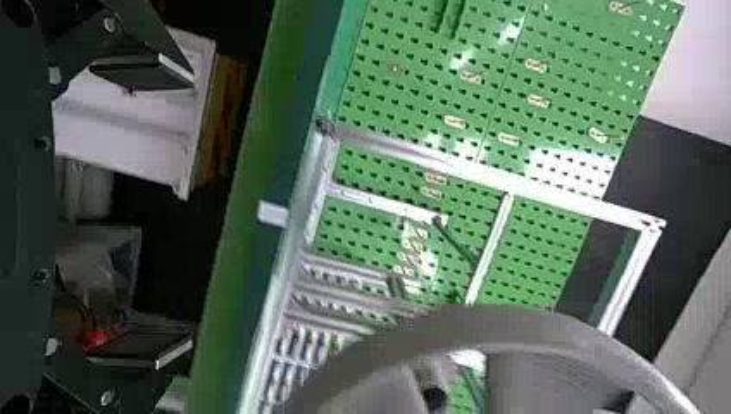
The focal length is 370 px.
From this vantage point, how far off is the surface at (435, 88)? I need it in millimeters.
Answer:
Close to 1220 millimeters.
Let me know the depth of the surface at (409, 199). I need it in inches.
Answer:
Roughly 50.9 inches.
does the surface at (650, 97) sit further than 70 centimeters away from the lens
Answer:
yep
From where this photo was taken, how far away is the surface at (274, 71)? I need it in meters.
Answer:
Depth: 0.477 meters.
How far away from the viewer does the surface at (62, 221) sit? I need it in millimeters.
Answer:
Maybe 1126 millimeters.
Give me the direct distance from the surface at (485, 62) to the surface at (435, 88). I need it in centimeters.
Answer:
Estimated: 18.3 centimeters.
